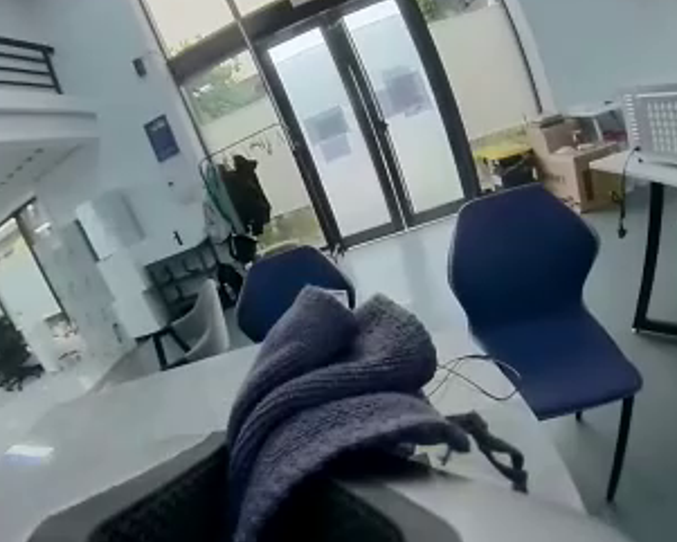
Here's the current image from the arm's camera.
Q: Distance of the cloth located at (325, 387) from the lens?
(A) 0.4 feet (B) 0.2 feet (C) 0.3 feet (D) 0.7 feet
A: C
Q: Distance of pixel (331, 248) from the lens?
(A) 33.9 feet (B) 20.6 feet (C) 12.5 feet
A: C
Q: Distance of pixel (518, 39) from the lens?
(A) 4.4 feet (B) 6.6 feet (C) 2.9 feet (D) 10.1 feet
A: D
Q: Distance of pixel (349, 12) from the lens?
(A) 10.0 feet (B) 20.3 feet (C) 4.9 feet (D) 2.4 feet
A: A
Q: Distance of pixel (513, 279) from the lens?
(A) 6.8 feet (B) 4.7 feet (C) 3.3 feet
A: C
